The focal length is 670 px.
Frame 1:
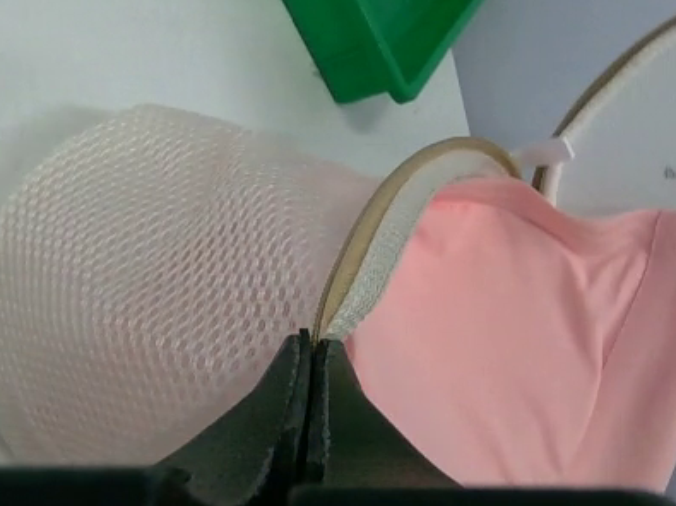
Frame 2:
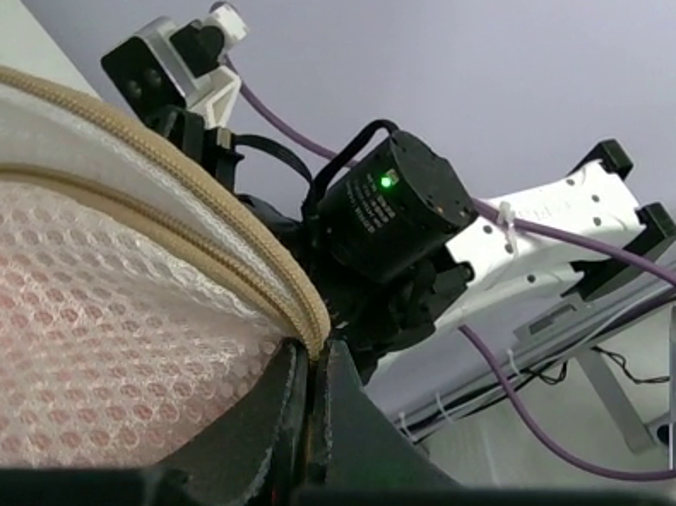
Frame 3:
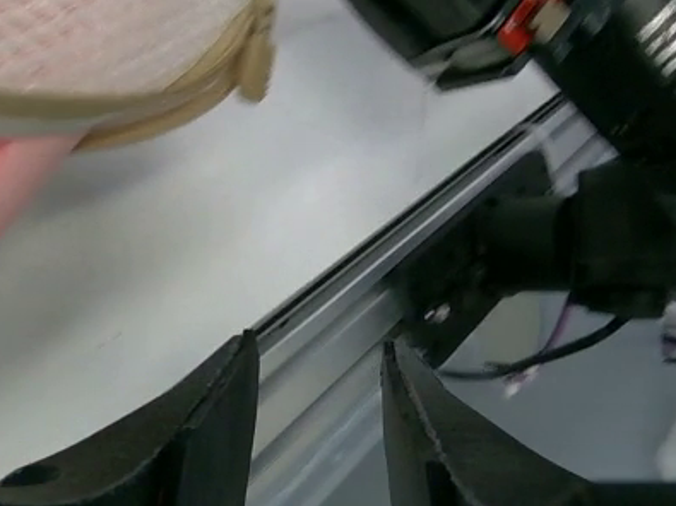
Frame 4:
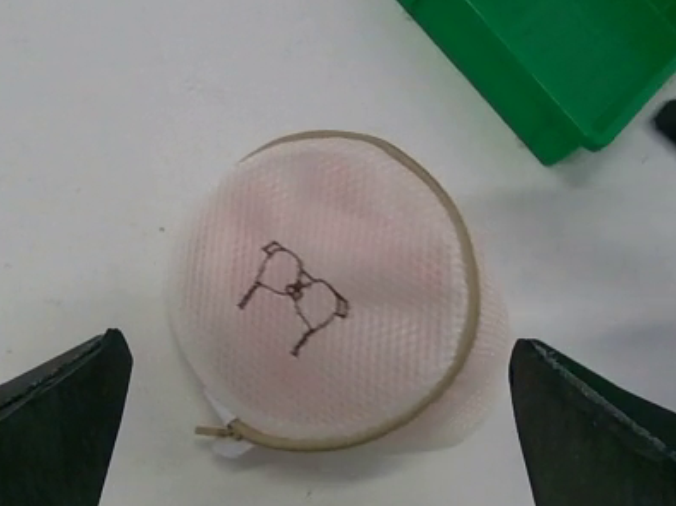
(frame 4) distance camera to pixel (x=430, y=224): 0.31 m.
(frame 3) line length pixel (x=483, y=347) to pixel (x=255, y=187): 0.21 m.
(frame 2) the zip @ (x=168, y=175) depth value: 0.14 m.
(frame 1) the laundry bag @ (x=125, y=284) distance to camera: 0.18 m.
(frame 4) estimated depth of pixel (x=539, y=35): 0.66 m.
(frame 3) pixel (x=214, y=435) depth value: 0.11 m.
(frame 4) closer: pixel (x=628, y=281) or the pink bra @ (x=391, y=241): The pink bra @ (x=391, y=241).
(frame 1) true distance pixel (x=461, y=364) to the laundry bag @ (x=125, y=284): 0.09 m.
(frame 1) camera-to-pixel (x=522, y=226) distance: 0.20 m.
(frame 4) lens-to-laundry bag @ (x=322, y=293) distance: 0.32 m.
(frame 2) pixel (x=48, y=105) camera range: 0.14 m.
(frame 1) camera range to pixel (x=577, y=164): 0.21 m.
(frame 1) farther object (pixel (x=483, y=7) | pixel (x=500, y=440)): Pixel (x=483, y=7).
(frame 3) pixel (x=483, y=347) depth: 0.46 m.
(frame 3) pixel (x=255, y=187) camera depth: 0.33 m.
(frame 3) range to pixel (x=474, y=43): 0.17 m.
